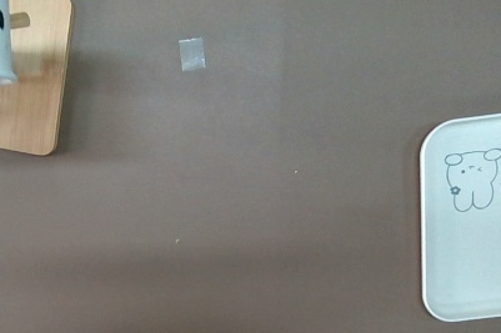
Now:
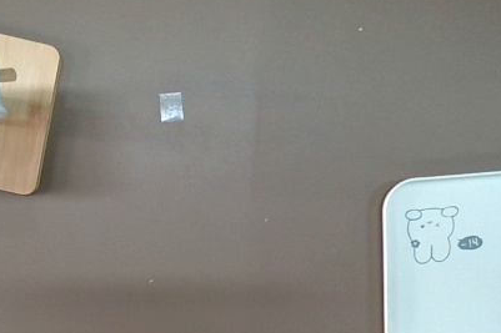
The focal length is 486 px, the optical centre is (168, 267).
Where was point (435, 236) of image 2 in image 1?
[477, 181]
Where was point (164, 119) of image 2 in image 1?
[185, 68]
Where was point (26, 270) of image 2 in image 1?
[48, 234]
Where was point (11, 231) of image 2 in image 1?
[31, 194]
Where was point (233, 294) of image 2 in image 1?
[262, 252]
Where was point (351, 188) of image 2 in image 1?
[386, 134]
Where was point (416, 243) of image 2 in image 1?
[456, 190]
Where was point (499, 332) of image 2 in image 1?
out of view
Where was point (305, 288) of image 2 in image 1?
[338, 242]
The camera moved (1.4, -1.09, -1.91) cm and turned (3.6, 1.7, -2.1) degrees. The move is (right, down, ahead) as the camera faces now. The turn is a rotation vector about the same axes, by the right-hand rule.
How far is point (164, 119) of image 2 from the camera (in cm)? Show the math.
Same point in image 1: (185, 68)
Lens distortion: small
With the camera's turn undone = (185, 68) rotated by (-3.6, -1.7, 2.1) degrees = (177, 103)
Disparity in y = 103 - 119 = -16 px
Pixels from centre = 103 - 267 = -164 px
Depth = (focal length * move down - pixels from centre * move ahead) / disparity = (486 * (-1.09) - (-164) * (-1.91)) / (-16) = (-529.74 - 313.24) / (-16) = -842.98 / (-16) = 52.7 cm
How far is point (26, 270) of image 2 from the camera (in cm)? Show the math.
Same point in image 1: (48, 234)
Lens distortion: small
With the camera's turn undone = (48, 234) rotated by (-3.6, -1.7, 2.1) degrees = (34, 260)
Disparity in y = 260 - 270 = -10 px
Pixels from centre = 260 - 267 = -7 px
Depth = (focal length * move down - pixels from centre * move ahead) / disparity = (486 * (-1.09) - (-7) * (-1.91)) / (-10) = (-529.74 - 13.37) / (-10) = -543.11 / (-10) = 54.3 cm
